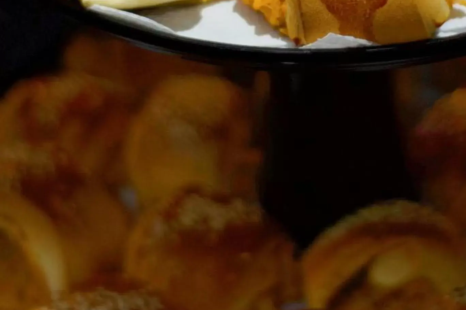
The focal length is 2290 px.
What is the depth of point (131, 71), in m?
0.896
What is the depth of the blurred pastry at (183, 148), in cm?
83.8
